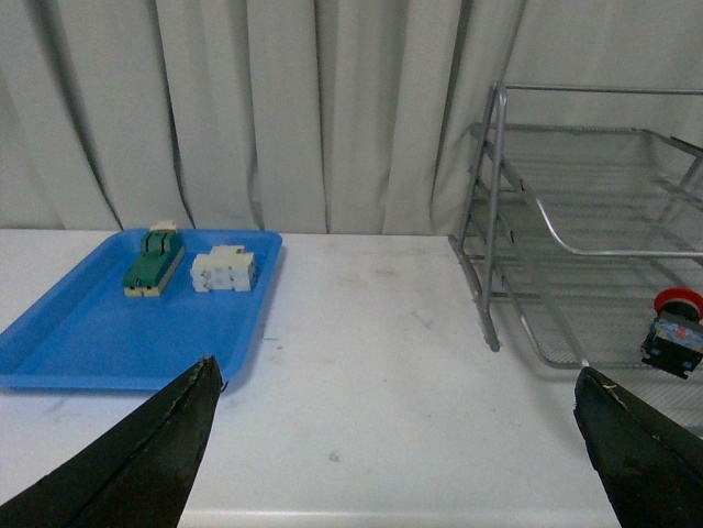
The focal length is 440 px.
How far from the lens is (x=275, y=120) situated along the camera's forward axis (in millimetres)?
617

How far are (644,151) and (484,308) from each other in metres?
0.361

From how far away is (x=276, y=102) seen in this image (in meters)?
0.603

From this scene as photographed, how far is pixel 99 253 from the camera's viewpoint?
609mm

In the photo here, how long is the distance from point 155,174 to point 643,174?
73.8 centimetres

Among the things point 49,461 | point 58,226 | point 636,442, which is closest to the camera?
point 636,442

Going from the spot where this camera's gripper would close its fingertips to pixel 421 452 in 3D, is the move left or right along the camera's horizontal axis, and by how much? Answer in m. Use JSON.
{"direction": "right", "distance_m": 0.052}

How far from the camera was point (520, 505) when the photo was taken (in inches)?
13.55

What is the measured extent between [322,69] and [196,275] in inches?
12.66

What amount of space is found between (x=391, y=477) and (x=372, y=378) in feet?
0.370

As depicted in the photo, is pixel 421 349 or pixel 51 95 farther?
pixel 51 95

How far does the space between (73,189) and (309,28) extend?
17.33 inches

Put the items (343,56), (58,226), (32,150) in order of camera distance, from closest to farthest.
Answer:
(343,56), (32,150), (58,226)

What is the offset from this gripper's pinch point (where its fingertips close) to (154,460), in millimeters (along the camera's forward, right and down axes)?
(-28, -42, 11)

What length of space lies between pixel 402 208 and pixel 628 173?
1.123 feet

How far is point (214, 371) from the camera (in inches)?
3.86

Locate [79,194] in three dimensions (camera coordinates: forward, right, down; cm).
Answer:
(68.5, -42.8, -12.0)

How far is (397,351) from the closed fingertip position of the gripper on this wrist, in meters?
0.401

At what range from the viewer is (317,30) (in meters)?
0.562

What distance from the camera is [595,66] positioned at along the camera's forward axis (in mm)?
581

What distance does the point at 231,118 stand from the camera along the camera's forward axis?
614 mm

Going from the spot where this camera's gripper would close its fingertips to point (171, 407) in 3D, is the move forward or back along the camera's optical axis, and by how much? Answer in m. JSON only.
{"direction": "back", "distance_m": 0.022}

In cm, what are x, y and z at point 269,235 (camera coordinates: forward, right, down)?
(67.0, -12.4, -5.3)

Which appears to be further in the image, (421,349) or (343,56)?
(343,56)

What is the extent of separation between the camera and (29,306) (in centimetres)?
54.9

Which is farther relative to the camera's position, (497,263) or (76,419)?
(497,263)

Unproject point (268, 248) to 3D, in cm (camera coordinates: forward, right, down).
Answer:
(66.2, -12.5, -3.4)
